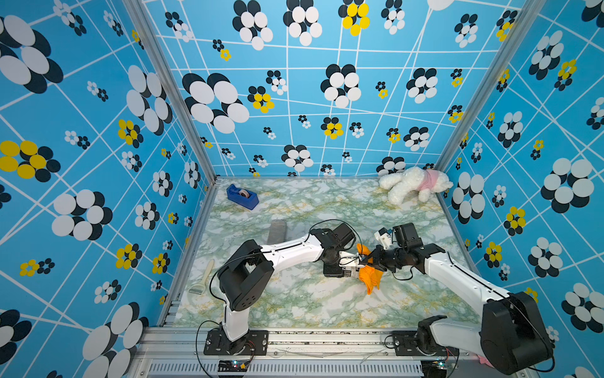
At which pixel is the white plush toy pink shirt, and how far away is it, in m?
(424, 182), 1.081 m
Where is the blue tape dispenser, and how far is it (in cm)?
(249, 200), 106.6 cm
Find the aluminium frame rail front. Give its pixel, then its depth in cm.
(292, 353), 73.7 cm
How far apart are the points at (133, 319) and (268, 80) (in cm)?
94.1
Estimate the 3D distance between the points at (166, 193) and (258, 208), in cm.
37.8
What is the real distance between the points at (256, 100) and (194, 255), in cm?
69.2
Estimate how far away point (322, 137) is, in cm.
108.7
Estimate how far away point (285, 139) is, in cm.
109.4
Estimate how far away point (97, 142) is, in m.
0.598
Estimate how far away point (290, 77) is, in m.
0.882
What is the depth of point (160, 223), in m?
0.858
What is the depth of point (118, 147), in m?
0.669
